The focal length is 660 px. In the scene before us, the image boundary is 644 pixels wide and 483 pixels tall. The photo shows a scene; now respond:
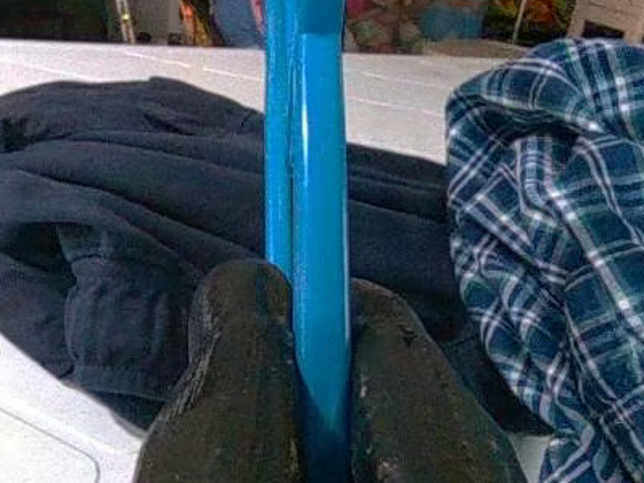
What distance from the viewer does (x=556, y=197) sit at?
209 mm

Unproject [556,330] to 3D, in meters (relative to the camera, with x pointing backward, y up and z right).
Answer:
(-0.211, -0.028, 0.073)

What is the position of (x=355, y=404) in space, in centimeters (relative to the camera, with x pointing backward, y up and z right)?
(-7.0, -1.8, 0.3)

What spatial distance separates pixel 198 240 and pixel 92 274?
40 millimetres

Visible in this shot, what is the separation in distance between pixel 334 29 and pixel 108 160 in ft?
0.608

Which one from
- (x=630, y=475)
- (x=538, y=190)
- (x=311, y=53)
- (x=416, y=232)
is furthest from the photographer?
(x=416, y=232)

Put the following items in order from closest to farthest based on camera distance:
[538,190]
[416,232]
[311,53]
[311,53], [538,190], [416,232]

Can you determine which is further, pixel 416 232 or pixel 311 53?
pixel 416 232

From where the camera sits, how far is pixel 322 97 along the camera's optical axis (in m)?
0.087

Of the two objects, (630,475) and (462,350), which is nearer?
(630,475)

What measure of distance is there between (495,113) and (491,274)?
0.203 ft

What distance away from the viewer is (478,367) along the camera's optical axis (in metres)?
0.241

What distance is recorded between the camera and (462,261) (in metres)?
0.245

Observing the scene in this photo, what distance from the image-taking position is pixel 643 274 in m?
0.184

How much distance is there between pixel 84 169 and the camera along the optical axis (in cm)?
24.9

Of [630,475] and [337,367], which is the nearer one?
[337,367]

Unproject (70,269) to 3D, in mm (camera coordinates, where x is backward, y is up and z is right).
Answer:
(-238, -11, -95)

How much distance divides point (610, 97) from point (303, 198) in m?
0.187

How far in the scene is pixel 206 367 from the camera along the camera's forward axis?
69 millimetres

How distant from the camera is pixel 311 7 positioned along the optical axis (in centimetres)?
8.9

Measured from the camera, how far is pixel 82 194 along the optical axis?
0.229m

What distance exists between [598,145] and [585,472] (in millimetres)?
97
